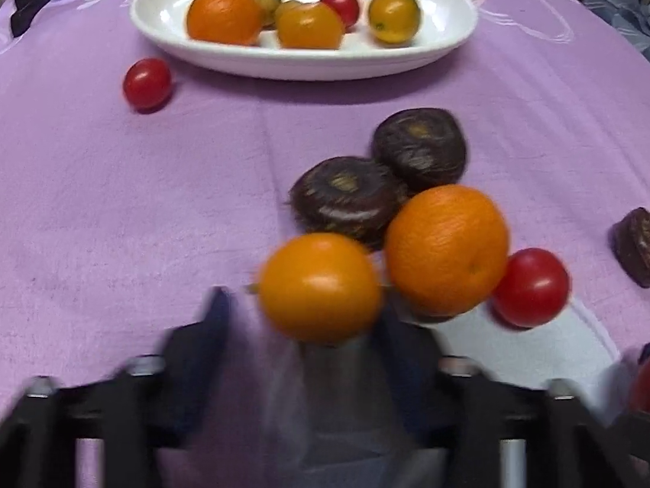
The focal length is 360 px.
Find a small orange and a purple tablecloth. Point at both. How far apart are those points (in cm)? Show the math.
Small orange: pixel (318, 287), depth ≈ 9.8 cm
Purple tablecloth: pixel (68, 186), depth ≈ 15.4 cm
Difference in the image plane ≈ 12.4 cm
Depth difference = 15.4 - 9.8 = 5.6 cm
Straight-line distance = sqrt(difference in the image plane^2 + depth difference^2) = sqrt(12.4^2 + 5.6^2) = 13.6 cm
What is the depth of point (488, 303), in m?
0.124
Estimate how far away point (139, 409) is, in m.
0.063
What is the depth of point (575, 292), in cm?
12.3
